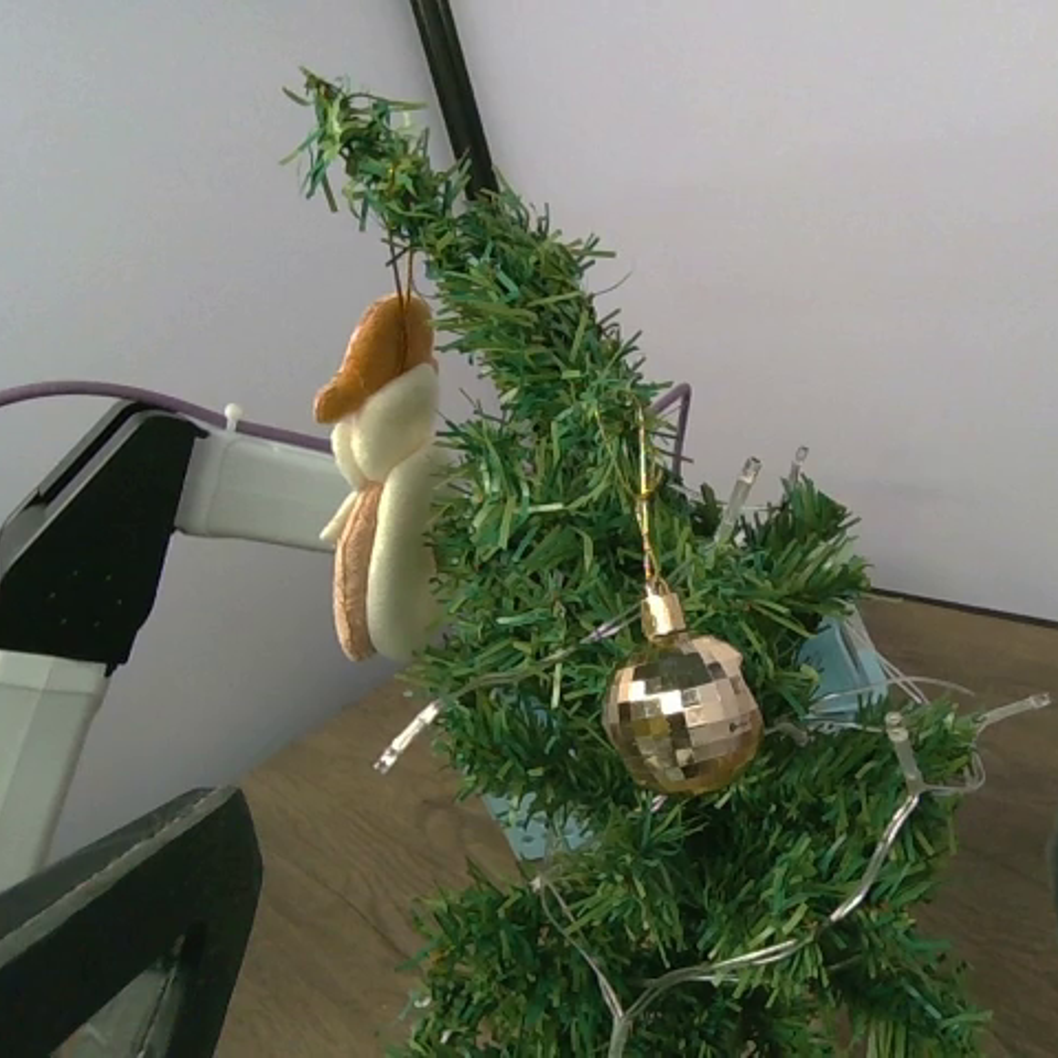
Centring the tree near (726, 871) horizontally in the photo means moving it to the left.
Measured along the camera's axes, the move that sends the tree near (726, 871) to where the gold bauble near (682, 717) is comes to 1.6 centimeters to the left, 5.6 centimeters up and 5.6 centimeters back.
